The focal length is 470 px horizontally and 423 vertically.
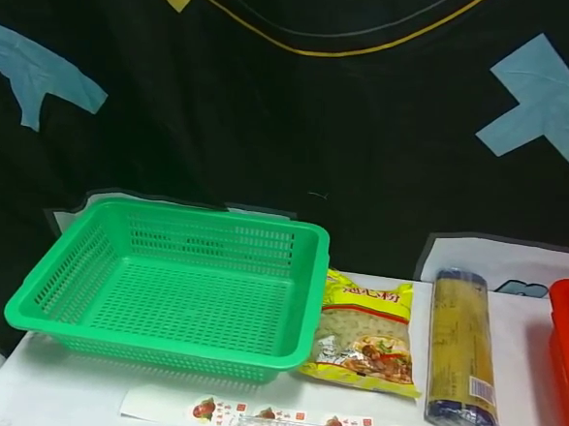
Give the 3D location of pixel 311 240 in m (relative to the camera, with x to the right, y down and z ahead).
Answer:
(0.037, 0.043, 0.651)

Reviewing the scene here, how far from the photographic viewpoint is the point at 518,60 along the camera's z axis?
49.6 centimetres

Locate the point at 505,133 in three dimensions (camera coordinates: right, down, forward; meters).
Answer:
(0.246, -0.098, 0.548)

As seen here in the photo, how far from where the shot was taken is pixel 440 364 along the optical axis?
571 mm

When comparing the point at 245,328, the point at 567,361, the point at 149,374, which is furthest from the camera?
the point at 245,328

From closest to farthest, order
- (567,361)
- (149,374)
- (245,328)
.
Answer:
1. (567,361)
2. (149,374)
3. (245,328)

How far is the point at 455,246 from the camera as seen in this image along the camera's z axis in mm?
685

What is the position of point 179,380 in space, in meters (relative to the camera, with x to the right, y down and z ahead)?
(-0.128, 0.229, 0.552)

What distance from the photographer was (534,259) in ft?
2.201

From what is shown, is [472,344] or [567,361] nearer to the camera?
[567,361]

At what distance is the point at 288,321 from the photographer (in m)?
0.631

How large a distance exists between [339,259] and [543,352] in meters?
0.312

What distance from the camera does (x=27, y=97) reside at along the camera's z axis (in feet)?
1.736

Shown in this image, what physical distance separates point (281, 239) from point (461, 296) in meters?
0.271

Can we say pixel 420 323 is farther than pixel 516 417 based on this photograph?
Yes

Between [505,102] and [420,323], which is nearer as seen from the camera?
[505,102]

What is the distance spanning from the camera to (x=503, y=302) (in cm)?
69.1

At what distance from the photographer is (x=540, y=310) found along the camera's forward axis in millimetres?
678

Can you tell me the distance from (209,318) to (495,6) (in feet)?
1.649

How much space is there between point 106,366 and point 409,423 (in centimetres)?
37.3

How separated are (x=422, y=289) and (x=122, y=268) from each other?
0.460 metres

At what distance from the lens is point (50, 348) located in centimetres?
58.2

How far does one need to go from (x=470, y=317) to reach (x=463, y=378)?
0.376 ft
